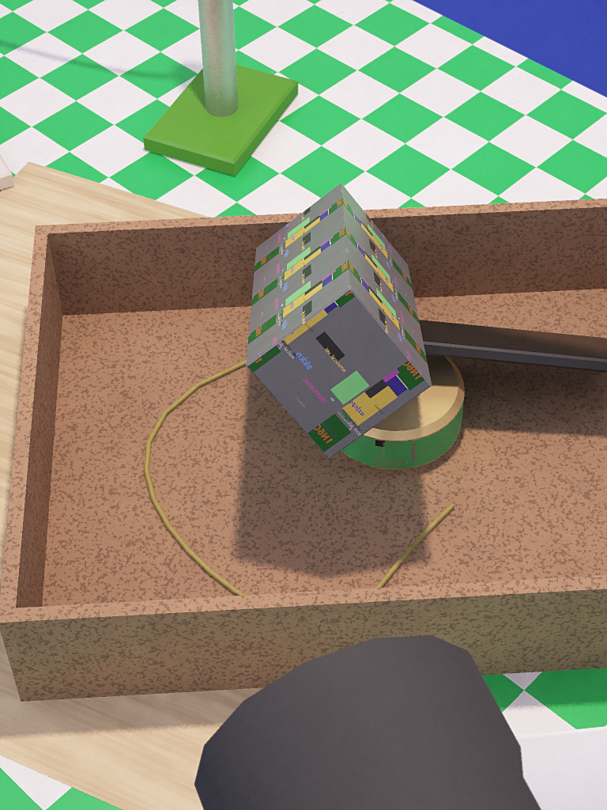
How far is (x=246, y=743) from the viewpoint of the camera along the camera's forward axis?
385mm

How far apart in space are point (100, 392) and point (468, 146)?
1.163 feet

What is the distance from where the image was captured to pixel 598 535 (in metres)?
0.862

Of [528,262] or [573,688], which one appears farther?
[528,262]

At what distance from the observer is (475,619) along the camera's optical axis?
76.4cm

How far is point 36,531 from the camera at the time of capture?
828 mm

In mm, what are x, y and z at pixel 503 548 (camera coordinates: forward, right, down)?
(857, 115, 83)

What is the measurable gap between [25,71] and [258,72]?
0.188 metres

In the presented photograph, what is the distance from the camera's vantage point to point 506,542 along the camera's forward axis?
86.0 cm

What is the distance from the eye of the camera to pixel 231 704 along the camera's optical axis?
0.793 m

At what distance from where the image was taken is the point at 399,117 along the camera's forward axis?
3.724 feet

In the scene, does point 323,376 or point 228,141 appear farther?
point 228,141

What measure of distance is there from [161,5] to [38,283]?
1.400 feet

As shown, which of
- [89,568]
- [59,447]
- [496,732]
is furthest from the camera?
[59,447]

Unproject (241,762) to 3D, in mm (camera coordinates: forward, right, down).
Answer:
(385, -16, 92)

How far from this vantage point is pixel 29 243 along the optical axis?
104.3 centimetres

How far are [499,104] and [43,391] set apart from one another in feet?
1.511
